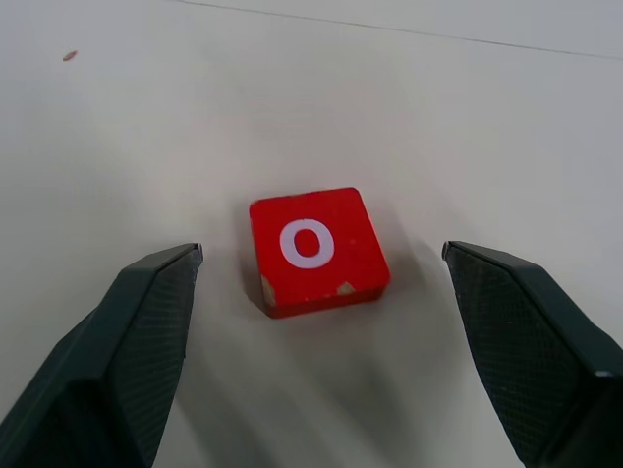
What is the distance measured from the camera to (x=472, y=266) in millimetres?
88

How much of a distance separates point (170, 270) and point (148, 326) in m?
0.015

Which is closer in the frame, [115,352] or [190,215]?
[115,352]

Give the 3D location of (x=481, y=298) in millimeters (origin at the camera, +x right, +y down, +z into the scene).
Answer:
(37, 14, 84)

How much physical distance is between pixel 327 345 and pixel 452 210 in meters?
0.059

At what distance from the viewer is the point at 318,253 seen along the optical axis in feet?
0.330

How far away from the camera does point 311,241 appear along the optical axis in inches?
4.02

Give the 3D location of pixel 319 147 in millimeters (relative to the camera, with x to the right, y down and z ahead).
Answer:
(3, -30, 134)

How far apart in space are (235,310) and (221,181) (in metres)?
0.043

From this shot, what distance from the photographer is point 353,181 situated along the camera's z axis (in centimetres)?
12.8

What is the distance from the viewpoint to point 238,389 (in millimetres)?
95

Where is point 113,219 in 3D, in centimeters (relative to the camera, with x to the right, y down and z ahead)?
(-5.9, -0.4, 11.5)

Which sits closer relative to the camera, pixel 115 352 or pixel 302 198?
pixel 115 352

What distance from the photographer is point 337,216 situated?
0.350 feet

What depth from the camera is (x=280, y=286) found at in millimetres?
95

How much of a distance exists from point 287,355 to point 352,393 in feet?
0.062

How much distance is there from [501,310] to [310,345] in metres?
0.048

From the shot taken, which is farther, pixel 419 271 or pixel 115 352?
pixel 419 271

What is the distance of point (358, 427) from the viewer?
0.093 m

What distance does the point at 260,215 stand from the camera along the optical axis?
10.4cm

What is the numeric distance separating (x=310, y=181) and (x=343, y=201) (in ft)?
0.072
